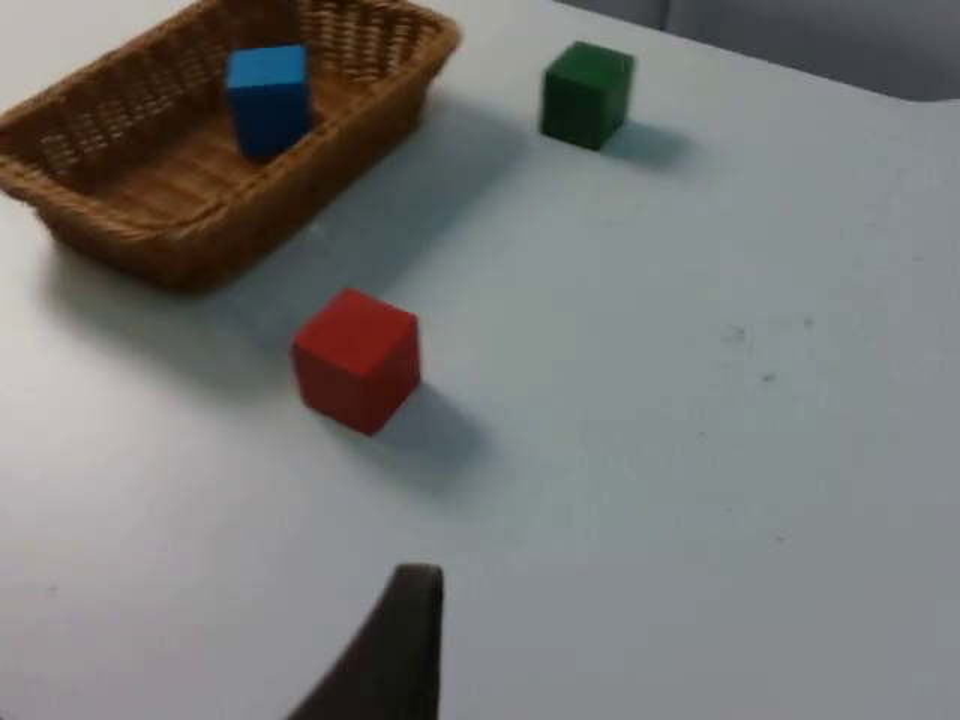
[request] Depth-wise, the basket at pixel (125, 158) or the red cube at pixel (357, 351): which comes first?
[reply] The red cube.
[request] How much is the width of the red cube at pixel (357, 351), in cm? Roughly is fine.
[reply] 7 centimeters.
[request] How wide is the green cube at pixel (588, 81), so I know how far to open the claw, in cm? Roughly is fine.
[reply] 7 centimeters.
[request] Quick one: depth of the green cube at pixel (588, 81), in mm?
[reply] 648 millimeters.
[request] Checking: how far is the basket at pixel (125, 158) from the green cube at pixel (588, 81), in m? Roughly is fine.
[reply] 0.33 meters.
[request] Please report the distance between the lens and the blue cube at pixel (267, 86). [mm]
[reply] 620 millimeters.
